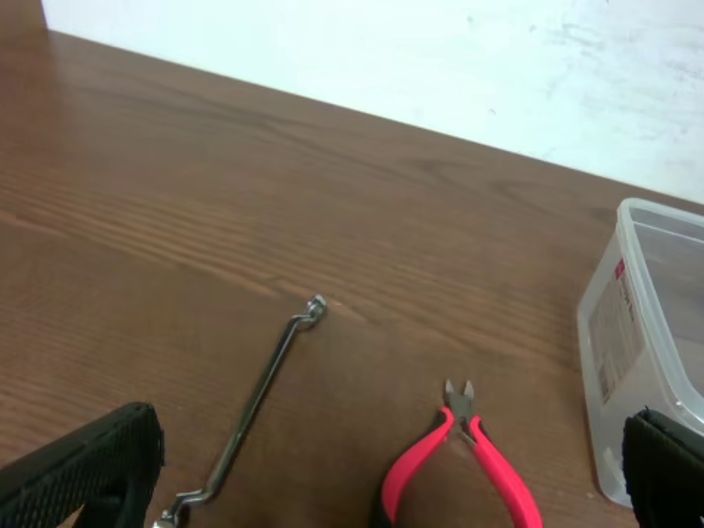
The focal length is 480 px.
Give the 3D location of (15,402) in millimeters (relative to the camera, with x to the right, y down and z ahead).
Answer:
(-171, 71, 257)

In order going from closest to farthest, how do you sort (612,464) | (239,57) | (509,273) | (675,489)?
(675,489)
(612,464)
(509,273)
(239,57)

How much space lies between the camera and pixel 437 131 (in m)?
0.59

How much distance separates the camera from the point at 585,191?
53.2 cm

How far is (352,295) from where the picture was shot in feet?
1.15

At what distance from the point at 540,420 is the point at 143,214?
0.33m

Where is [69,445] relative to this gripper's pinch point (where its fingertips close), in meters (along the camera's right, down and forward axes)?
(-0.051, -0.006, -0.018)

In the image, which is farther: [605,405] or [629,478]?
[605,405]

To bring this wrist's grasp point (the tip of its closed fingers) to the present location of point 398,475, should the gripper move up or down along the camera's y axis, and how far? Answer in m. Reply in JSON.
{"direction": "down", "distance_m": 0.073}

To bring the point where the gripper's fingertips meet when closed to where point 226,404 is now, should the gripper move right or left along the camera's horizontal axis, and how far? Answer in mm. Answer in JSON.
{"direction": "left", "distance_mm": 76}

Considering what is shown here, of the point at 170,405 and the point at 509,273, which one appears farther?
the point at 509,273

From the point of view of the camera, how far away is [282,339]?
1.015 ft

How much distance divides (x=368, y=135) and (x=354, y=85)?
0.08 metres

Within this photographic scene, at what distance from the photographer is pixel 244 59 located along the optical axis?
60.5cm

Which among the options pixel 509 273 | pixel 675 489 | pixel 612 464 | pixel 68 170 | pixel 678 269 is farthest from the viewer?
pixel 68 170

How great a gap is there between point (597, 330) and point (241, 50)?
52.2 centimetres

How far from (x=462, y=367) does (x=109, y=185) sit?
322 millimetres

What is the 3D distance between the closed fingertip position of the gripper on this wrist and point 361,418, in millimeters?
186

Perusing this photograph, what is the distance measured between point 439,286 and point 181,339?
188mm

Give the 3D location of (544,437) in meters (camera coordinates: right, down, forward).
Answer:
(0.116, 0.104, 0.275)

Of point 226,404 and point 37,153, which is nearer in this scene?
point 226,404

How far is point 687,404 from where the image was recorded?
0.605 ft

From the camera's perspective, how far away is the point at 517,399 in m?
0.29

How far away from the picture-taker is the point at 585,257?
1.404 ft

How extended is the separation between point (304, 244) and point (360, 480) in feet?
0.64

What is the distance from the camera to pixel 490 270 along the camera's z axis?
0.39 metres

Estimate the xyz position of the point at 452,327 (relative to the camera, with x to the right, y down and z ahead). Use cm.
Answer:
(7.3, 4.6, 33.7)
